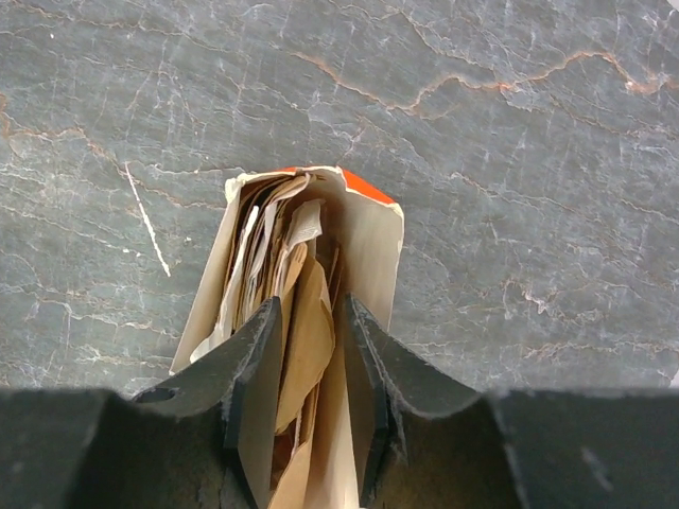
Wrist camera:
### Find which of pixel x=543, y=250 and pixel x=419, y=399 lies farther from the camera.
pixel x=543, y=250

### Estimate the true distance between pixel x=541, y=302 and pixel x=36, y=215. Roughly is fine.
12 in

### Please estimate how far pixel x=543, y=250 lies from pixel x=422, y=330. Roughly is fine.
4 in

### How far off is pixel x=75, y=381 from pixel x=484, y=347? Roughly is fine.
10 in

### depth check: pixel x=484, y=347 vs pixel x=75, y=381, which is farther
pixel x=484, y=347

